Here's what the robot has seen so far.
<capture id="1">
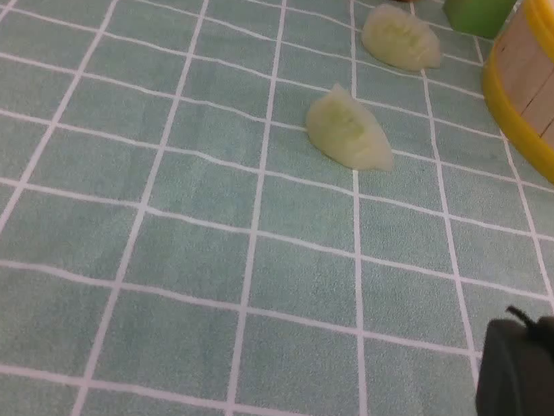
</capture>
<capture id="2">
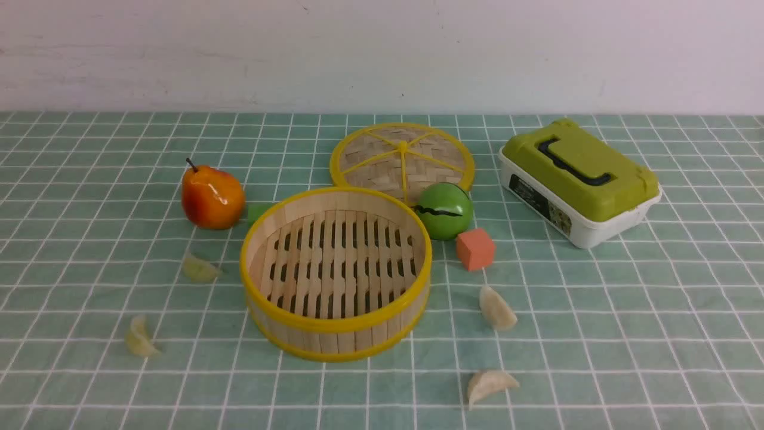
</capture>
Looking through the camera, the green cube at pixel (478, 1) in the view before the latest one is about 43.0 cm away.
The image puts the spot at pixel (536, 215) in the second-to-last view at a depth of 32.3 cm.
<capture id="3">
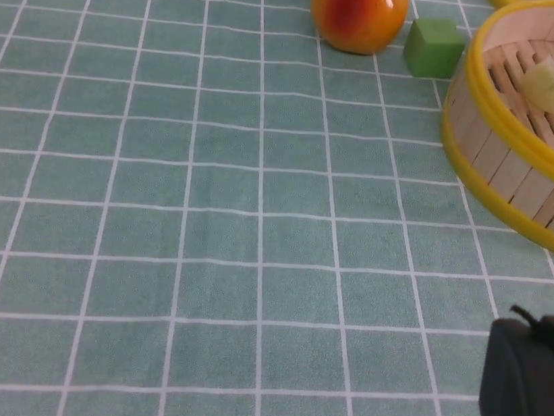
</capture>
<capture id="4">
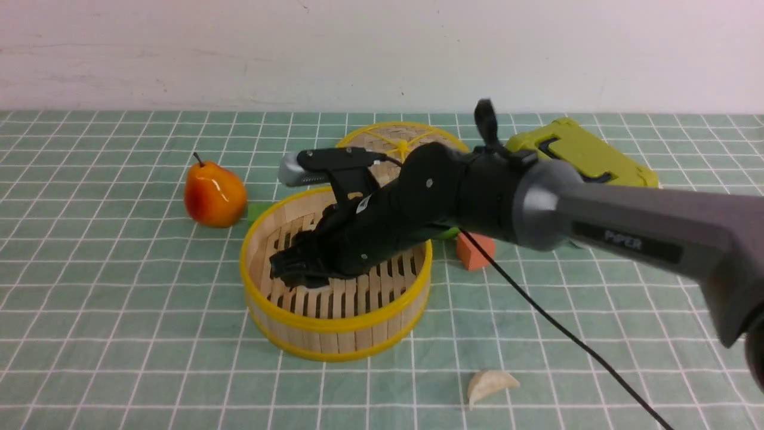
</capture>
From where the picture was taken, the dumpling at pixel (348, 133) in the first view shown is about 31.1 cm away.
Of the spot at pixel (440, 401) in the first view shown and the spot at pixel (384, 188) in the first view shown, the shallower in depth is the spot at pixel (440, 401) in the first view shown.
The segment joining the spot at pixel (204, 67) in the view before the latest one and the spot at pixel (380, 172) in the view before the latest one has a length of 16.5 cm.
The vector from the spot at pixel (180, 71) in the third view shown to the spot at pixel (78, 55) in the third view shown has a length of 7.8 cm.
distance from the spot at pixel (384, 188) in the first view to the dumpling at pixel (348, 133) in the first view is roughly 3.4 cm
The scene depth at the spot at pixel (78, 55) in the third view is 47.5 cm.
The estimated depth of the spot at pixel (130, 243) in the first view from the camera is 24.6 cm.
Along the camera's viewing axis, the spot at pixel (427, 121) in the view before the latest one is 47.2 cm out.
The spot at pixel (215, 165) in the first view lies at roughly 28.8 cm from the camera.
